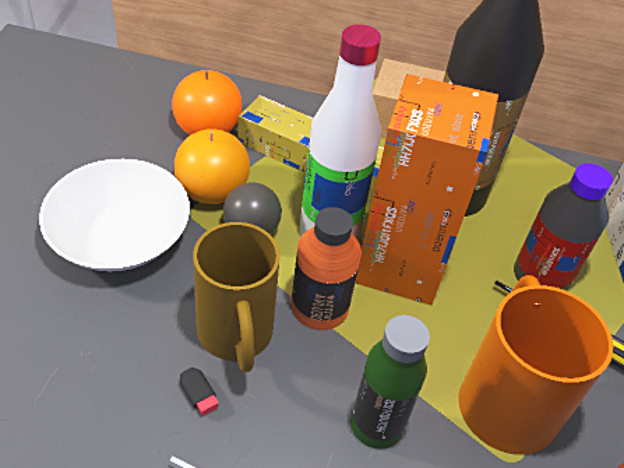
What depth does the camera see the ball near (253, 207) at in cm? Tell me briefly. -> Approximately 68.2 centimeters.
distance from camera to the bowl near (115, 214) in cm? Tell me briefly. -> It's 72.4 centimeters away.
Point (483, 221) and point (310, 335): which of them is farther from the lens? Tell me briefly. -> Looks like point (483, 221).
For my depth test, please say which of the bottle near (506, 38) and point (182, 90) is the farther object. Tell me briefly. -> My answer is point (182, 90).
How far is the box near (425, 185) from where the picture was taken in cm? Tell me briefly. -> About 58.6 centimeters from the camera.
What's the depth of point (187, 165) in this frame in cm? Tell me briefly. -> About 70.3 centimeters from the camera.
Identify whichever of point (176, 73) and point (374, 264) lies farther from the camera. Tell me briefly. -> Point (176, 73), I'd say.
